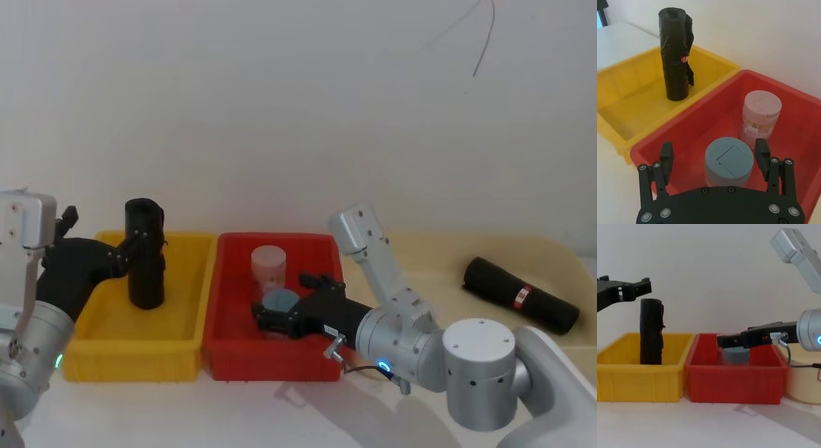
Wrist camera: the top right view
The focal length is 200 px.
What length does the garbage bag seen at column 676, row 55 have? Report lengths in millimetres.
156 millimeters

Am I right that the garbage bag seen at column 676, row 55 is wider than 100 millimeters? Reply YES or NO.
NO

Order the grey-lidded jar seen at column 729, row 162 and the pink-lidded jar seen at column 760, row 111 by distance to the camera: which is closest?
The grey-lidded jar

